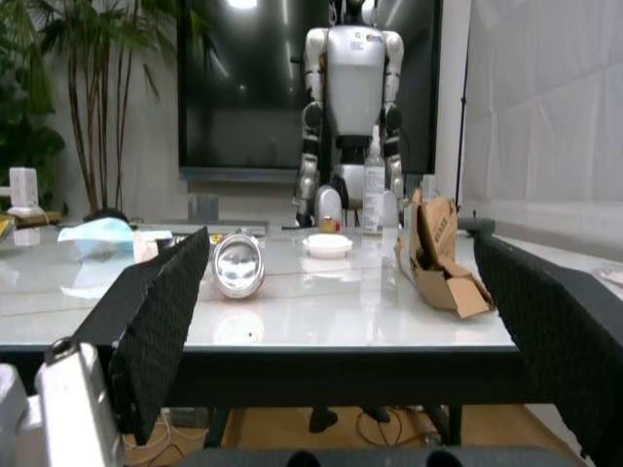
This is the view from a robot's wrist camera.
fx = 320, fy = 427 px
[INFO] pixel (x=250, y=42) depth value (meters): 2.36
[INFO] pixel (x=141, y=282) camera range (meters): 0.08
[INFO] pixel (x=465, y=106) distance from lens (meters): 2.12
[INFO] front-most of pixel (x=164, y=136), pixel (x=303, y=297): pixel (x=303, y=297)
[INFO] pixel (x=207, y=102) z distance from camera (meters): 2.39
